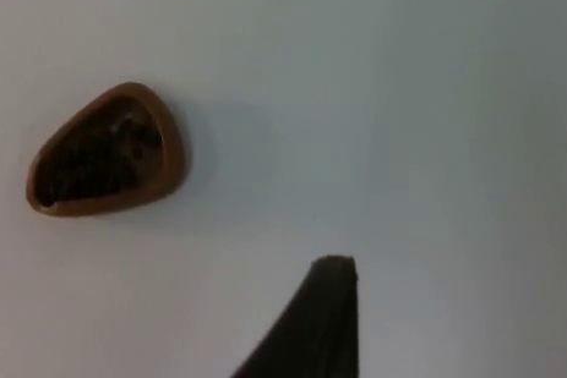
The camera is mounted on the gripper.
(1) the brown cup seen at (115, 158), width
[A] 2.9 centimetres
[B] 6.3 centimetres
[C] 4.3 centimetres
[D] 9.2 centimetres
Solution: [D] 9.2 centimetres
